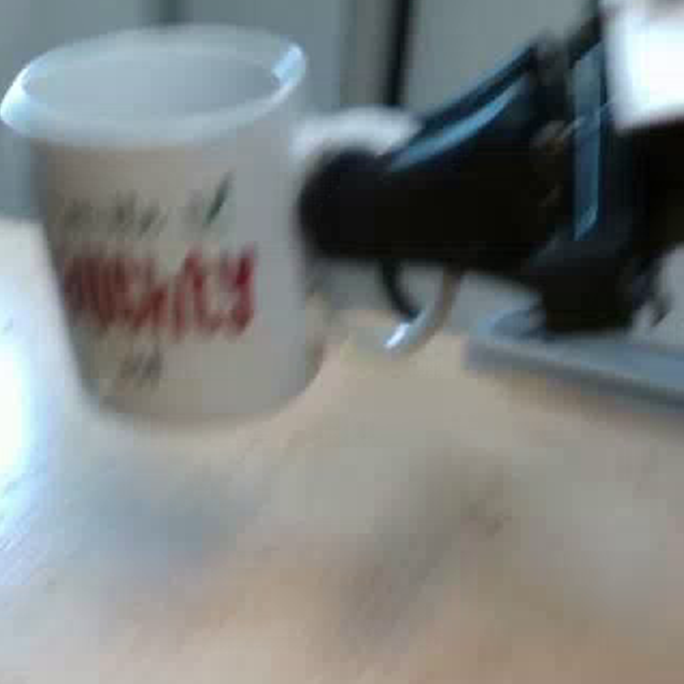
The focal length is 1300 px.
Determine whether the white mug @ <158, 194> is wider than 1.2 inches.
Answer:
yes
